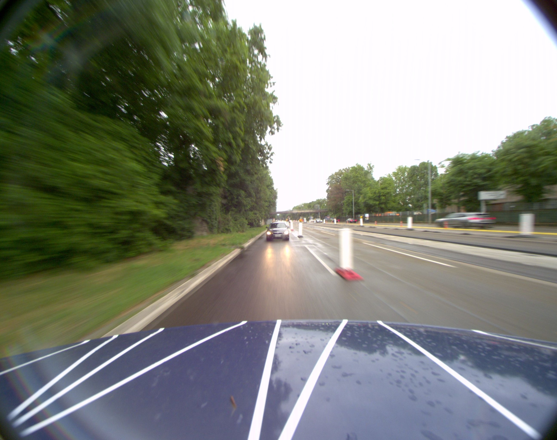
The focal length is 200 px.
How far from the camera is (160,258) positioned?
25.0 feet

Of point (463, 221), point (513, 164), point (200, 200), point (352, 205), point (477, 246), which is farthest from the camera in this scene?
point (352, 205)

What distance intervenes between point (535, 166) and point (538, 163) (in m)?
0.27

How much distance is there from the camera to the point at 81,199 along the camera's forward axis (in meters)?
4.92

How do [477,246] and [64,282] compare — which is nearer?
[64,282]

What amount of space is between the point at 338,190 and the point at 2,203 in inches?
3163

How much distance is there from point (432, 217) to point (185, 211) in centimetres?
3950

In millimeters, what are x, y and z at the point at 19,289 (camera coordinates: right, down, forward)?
(-5724, 1486, 4302)

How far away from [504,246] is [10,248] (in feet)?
50.4

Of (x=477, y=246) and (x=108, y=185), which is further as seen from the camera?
(x=477, y=246)

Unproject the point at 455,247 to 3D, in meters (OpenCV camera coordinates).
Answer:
(7.91, 1.12, 8.78)

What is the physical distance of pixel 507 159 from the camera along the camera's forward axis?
2196cm

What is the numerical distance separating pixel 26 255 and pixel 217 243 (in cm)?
758

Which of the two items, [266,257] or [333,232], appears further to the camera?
[333,232]

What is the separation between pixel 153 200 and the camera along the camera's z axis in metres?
8.42

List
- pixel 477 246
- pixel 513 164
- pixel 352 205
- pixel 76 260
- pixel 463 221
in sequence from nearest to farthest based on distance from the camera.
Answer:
1. pixel 76 260
2. pixel 477 246
3. pixel 463 221
4. pixel 513 164
5. pixel 352 205

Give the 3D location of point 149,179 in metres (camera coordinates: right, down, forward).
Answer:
(-5.95, -1.93, 8.91)

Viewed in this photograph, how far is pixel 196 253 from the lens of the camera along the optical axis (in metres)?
9.26

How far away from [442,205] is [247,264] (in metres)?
39.0

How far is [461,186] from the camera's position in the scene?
26.2 m

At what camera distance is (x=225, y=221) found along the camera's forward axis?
1923cm

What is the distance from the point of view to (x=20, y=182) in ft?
14.5

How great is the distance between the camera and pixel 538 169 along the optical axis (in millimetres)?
18714
